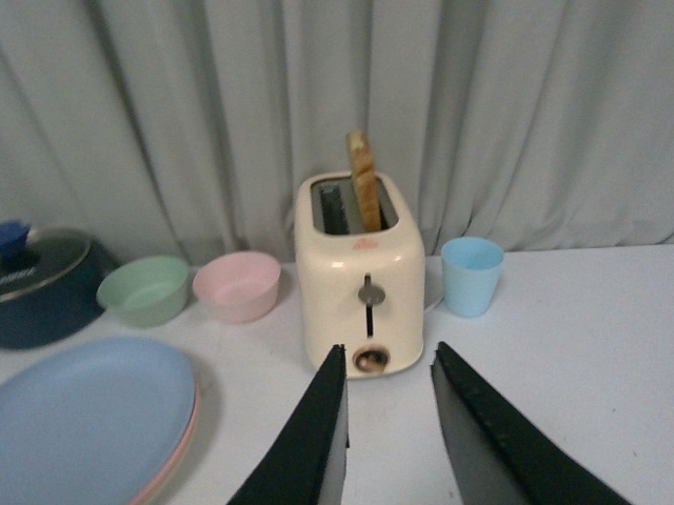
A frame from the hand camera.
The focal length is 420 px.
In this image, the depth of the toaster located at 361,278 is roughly 38.6 cm.
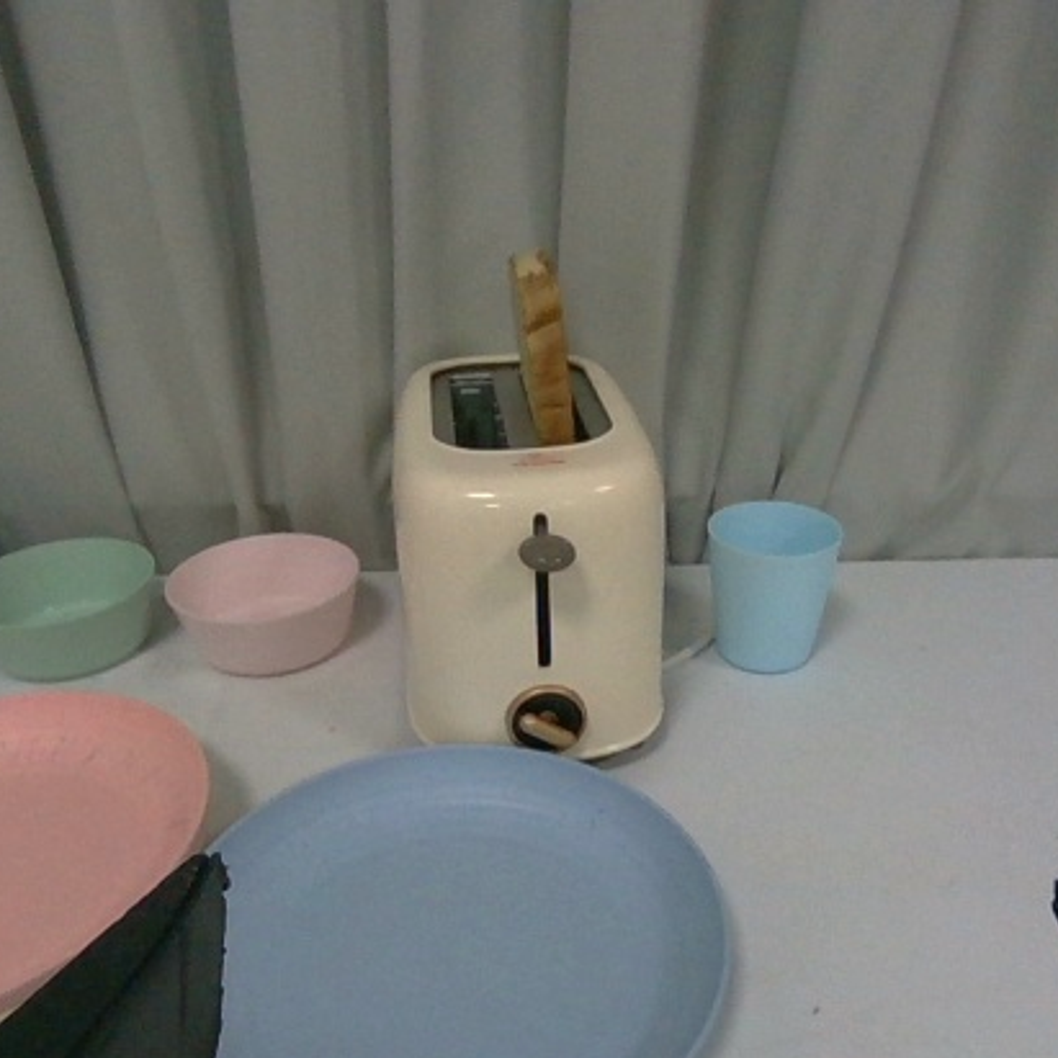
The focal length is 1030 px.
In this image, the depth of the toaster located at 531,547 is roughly 44.6 cm.
